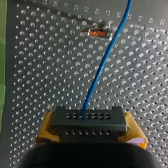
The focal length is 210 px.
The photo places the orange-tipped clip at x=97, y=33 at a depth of 25.0 cm.
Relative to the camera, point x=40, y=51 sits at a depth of 43.3 cm.
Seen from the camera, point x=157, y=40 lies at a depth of 39.7 cm.
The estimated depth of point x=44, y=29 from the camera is 41.8 cm.
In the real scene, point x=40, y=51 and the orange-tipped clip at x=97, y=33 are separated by 21.1 cm, point to point.
